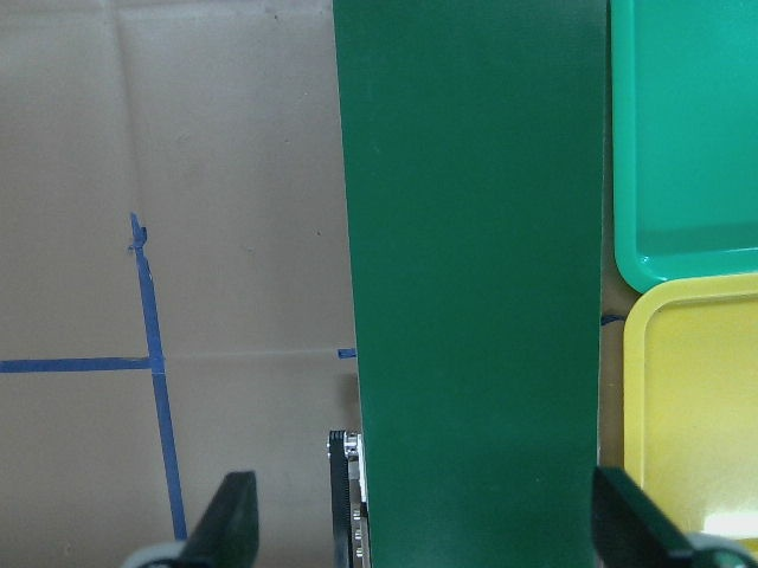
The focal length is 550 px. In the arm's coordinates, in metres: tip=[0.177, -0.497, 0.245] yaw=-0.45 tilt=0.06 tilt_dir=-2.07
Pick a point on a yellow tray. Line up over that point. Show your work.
Yellow tray: at (691, 334)
Spot straight below the gripper: (403, 336)
Offset right in the image: about 0.212 m
Offset up in the image: about -0.020 m
Image right, in the arm's axes = (cos(yaw), sin(yaw)) = (cos(-0.45), sin(-0.45)) = (0.900, -0.435)
Image up, in the arm's axes = (-sin(yaw), cos(yaw)) = (0.435, 0.900)
Move = offset right * image right + offset up * image up = 0.212 * (0.900, -0.435) + (-0.020) * (0.435, 0.900) = (0.182, -0.110) m
Goal = tip + move = (0.177, -0.497) + (0.182, -0.110) = (0.359, -0.607) m
Length of the move = sqrt(0.182^2 + (-0.110)^2) = 0.213 m
Lined up before the move (within 0.02 m)? 0.213 >= 0.02, so no
